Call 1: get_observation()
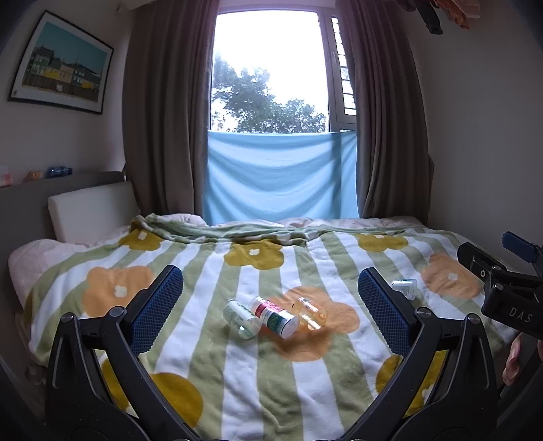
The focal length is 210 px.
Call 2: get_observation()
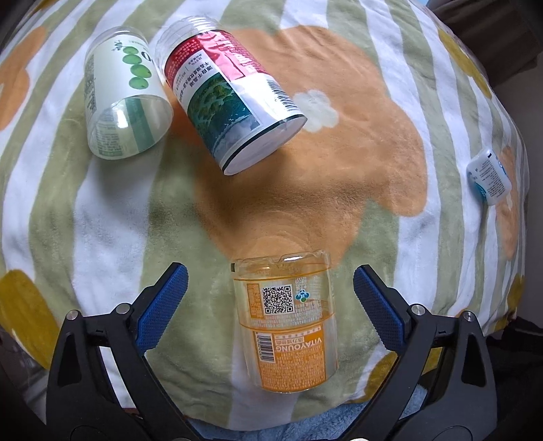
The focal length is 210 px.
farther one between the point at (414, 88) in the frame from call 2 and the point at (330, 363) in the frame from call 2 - The point at (414, 88) in the frame from call 2.
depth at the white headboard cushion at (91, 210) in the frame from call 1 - 74.3cm.
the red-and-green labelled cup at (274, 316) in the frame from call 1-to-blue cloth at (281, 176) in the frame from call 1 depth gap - 95.9cm.
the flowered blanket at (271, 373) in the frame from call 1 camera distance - 31.1cm.
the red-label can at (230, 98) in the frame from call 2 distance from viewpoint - 9.7cm.
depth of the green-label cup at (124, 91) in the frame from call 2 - 8.0cm.
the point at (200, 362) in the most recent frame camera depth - 12.0cm.
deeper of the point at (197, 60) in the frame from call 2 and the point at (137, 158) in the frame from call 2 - The point at (137, 158) in the frame from call 2.
